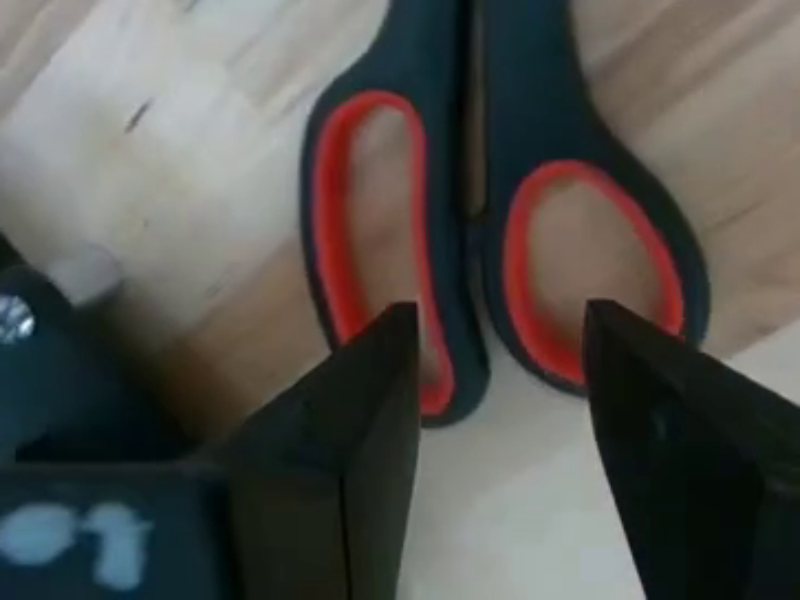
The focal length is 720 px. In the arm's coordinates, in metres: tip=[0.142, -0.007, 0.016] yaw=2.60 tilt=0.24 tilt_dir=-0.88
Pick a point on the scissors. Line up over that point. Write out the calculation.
Scissors: at (490, 168)
Going straight down, the gripper lands at: (527, 280)
Offset right in the image ≈ -0.007 m
Offset up in the image ≈ 0.020 m
Image right, in the arm's axes = (cos(yaw), sin(yaw)) = (cos(2.60), sin(2.60)) = (-0.857, 0.516)
Image up, in the arm's axes = (-sin(yaw), cos(yaw)) = (-0.516, -0.857)
Move = offset right * image right + offset up * image up = -0.007 * (-0.857, 0.516) + 0.020 * (-0.516, -0.857) = (-0.004, -0.021) m
Goal = tip + move = (0.142, -0.007) + (-0.004, -0.021) = (0.138, -0.028) m
Distance to move = sqrt((-0.004)^2 + (-0.021)^2) = 0.021 m
Lined up already (within 0.02 m)? 0.021 >= 0.02, so no
